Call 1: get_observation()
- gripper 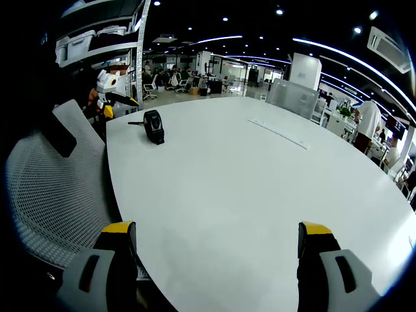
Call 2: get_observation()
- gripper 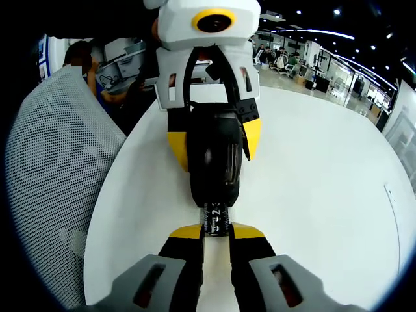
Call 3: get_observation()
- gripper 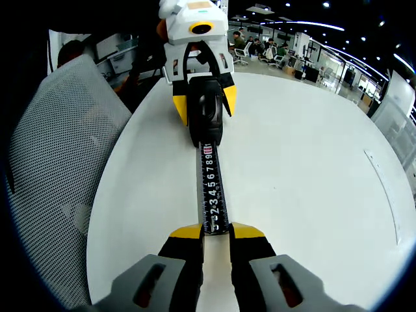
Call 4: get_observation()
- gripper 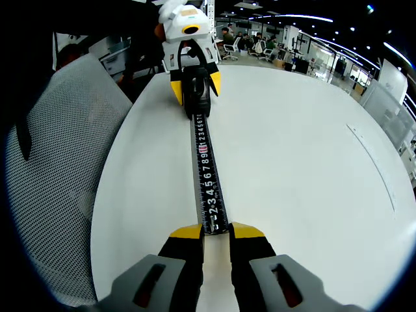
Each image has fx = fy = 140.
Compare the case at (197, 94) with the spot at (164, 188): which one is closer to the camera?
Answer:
spot at (164, 188)
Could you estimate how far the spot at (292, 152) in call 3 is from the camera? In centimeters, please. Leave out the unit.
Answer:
19.1
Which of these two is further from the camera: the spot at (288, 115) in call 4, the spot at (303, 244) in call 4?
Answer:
spot at (288, 115) in call 4
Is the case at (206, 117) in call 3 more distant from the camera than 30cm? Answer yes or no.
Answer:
No
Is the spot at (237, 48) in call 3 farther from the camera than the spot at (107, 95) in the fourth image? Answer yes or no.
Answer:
Yes
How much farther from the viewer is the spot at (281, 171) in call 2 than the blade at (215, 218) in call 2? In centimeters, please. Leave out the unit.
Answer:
5.1
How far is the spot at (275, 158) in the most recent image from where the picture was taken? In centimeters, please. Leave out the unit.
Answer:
17.9
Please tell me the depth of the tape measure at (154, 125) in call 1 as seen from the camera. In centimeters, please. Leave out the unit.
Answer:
37.6
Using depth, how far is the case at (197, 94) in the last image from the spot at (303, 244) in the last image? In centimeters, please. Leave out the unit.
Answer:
25.6
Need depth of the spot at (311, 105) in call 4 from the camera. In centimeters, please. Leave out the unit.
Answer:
30.0
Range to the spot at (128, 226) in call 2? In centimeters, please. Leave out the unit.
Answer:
12.0
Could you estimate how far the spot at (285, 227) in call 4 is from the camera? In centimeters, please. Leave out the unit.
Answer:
12.1
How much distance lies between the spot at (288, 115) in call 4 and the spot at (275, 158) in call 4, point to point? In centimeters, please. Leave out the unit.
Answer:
13.7
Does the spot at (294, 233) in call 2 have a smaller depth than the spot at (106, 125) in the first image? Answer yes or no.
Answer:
Yes
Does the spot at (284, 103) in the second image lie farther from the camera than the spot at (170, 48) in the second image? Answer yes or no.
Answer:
Yes
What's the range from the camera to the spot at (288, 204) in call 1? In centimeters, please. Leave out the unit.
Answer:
24.7
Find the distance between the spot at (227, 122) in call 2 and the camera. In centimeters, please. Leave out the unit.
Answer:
10.7
